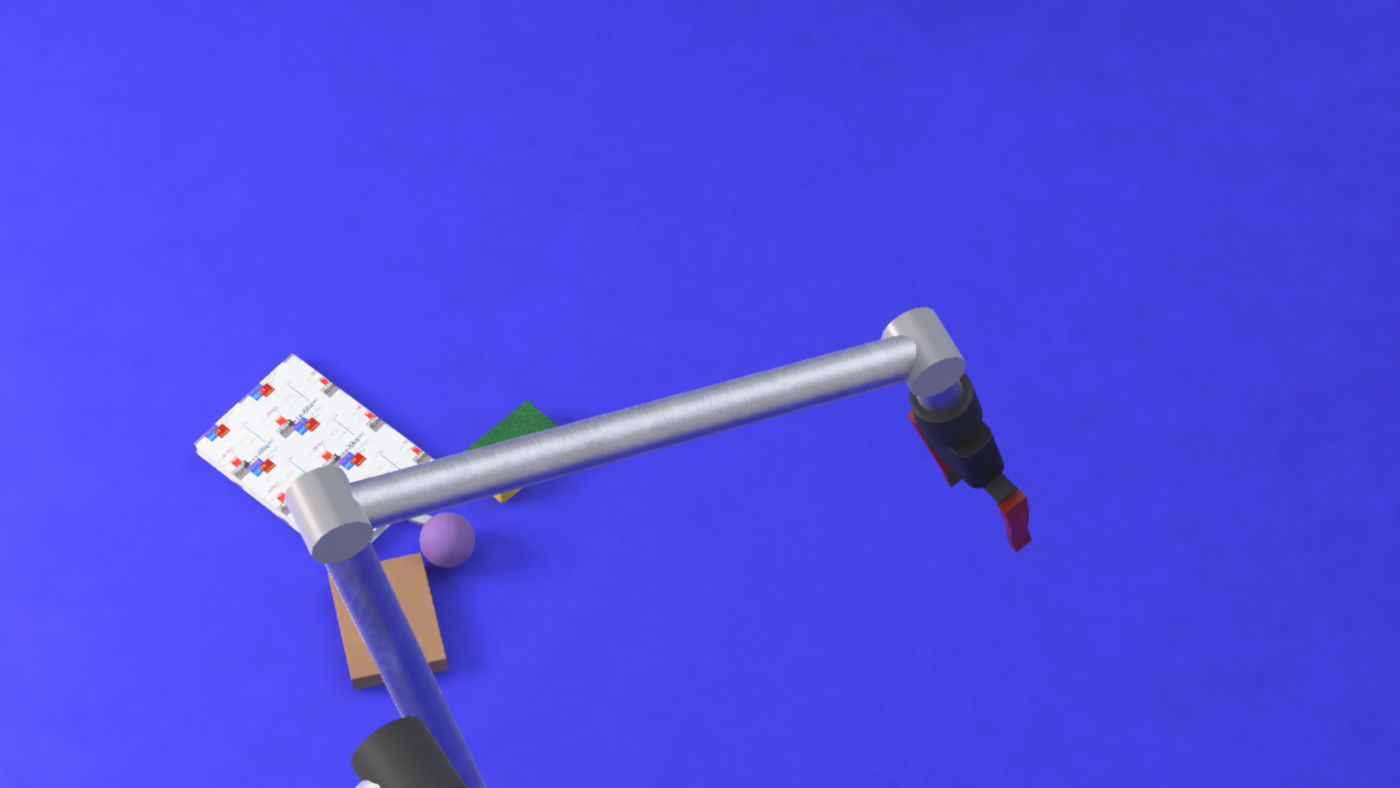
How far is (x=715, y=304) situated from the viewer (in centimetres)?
398.8

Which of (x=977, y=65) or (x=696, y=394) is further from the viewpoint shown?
(x=977, y=65)

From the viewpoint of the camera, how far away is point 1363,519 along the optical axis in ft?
12.565

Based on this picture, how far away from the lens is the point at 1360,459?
3869 mm

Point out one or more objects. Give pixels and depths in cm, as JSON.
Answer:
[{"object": "book", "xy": [301, 437], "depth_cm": 388.4}]

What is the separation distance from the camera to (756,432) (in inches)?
153.50

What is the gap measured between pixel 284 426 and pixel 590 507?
33.5 centimetres

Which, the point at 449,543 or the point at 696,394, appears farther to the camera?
the point at 449,543

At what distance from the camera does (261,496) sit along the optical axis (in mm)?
3847

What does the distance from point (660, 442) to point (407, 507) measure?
0.233 metres

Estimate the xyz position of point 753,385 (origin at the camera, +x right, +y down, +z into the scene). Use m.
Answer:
(0.044, -0.007, 3.089)

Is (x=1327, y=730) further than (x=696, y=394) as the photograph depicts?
Yes

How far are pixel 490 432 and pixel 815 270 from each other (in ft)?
1.344

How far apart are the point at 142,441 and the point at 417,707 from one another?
820 mm

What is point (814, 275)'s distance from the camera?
13.143ft

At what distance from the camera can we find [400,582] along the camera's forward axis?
3.780 metres

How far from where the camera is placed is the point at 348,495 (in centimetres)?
291.2

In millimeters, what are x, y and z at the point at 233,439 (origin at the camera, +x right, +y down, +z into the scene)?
(-488, 48, 3884)
